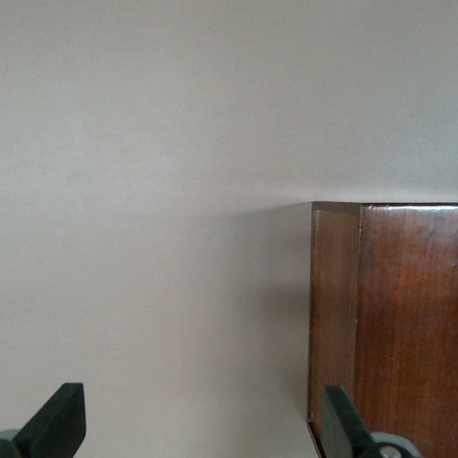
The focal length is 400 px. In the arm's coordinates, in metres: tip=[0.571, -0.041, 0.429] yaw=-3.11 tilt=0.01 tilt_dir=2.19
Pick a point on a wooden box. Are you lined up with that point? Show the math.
Wooden box: pixel (434, 299)
Going straight down, the gripper lands at: (219, 267)
Gap right in the image ≈ 0.213 m
Gap up in the image ≈ -0.008 m
Image right, in the arm's axes = (cos(yaw), sin(yaw)) = (cos(-3.11), sin(-3.11)) = (-1.000, -0.032)
Image up, in the arm's axes = (-sin(yaw), cos(yaw)) = (0.032, -1.000)
Move = gap right × image right + gap up × image up = 0.213 × (-1.000, -0.032) + (-0.008) × (0.032, -1.000) = (-0.213, 0.001) m
Goal = tip + move = (0.571, -0.041) + (-0.213, 0.001) = (0.358, -0.040) m
Length of the move = √((-0.213)² + 0.001²) = 0.213 m
Lined up (within 0.02 m)? 0.213 ≥ 0.02, so no
